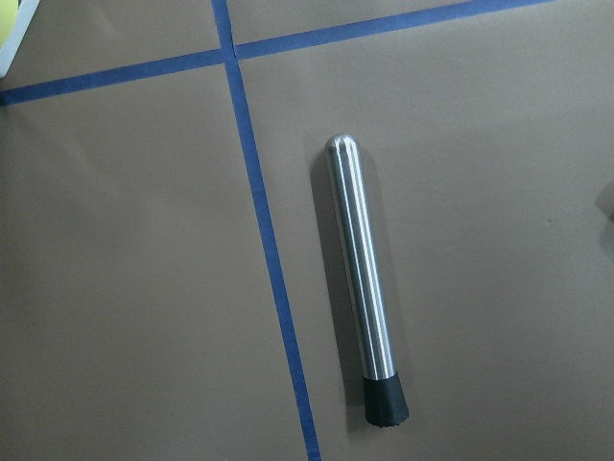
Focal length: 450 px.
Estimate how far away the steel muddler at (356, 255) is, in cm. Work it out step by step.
Actual size ≈ 20.8 cm
Edges: (334, 137), (389, 426)
Size in pixels = √((389 − 334)² + (426 − 137)²) = 294 px
Distance = focal length × actual size ÷ size in pixels = 450 × 20.8 ÷ 294 = 31.8 cm
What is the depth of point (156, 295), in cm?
32.3
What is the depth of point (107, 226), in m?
0.315
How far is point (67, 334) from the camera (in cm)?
32.4
